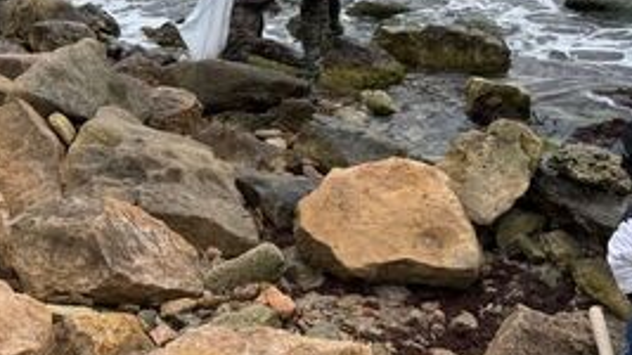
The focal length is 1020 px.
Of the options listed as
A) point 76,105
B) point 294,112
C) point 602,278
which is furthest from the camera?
point 294,112

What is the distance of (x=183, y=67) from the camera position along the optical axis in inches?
282

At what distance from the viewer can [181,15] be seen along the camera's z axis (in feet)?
33.2

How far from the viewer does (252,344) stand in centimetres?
323

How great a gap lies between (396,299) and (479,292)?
428 mm

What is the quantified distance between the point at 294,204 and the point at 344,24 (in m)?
4.77

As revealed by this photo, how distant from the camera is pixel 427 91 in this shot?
25.3ft

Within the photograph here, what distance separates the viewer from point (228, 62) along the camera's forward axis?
728cm

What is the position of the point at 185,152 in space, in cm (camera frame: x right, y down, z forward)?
(-63, -13, 507)

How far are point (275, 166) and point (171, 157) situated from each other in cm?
117

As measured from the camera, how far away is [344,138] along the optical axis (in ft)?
20.1

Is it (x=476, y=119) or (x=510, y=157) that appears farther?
(x=476, y=119)

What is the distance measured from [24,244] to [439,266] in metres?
1.73

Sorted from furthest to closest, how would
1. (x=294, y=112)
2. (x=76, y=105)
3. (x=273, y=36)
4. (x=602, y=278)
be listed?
(x=273, y=36), (x=294, y=112), (x=76, y=105), (x=602, y=278)

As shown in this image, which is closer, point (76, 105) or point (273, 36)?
point (76, 105)

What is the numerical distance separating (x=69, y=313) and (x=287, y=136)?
3.42 metres

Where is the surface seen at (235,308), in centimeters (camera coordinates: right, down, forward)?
(-30, 50, 402)

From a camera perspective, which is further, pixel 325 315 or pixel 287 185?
pixel 287 185

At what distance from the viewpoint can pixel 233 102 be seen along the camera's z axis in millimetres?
7010

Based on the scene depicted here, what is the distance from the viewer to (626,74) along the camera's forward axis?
26.2 feet

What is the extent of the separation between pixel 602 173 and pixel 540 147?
44 centimetres

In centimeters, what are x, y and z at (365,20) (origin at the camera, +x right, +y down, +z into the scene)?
(48, -151, 975)

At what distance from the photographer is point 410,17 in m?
9.74
